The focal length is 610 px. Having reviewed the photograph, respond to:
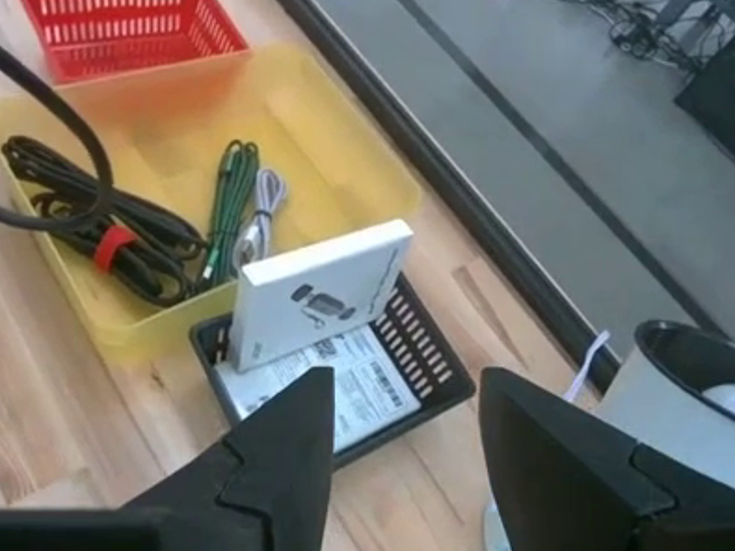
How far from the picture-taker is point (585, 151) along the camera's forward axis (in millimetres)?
2258

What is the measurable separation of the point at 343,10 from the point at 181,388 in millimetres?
2130

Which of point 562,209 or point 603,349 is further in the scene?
point 562,209

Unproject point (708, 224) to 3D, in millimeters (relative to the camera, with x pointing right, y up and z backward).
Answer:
(1262, 189, -2259)

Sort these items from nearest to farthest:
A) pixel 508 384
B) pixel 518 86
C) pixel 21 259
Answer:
1. pixel 508 384
2. pixel 21 259
3. pixel 518 86

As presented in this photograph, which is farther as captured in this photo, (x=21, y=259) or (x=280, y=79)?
(x=280, y=79)

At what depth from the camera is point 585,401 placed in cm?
48.7

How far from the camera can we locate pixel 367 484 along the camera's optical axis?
1.297 feet

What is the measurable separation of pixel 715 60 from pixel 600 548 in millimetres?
2995

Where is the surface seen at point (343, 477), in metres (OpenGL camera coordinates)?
(-0.016, -0.132, -0.393)

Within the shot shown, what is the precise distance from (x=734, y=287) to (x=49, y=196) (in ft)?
7.411

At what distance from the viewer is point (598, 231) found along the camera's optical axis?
6.662 feet

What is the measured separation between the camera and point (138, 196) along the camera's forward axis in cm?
45.2

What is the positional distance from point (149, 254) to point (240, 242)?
0.222ft

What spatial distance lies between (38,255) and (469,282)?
334 millimetres

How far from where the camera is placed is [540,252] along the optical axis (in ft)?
6.204

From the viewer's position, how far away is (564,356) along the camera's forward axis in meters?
0.511

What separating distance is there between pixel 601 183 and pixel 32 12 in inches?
80.48

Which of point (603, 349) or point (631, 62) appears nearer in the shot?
point (603, 349)

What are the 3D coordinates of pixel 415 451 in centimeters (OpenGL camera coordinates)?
(3.4, -12.3, -42.0)

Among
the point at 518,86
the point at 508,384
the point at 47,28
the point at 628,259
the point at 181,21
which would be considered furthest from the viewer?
the point at 518,86

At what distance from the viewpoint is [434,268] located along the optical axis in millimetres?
516

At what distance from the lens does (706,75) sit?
2.580 metres
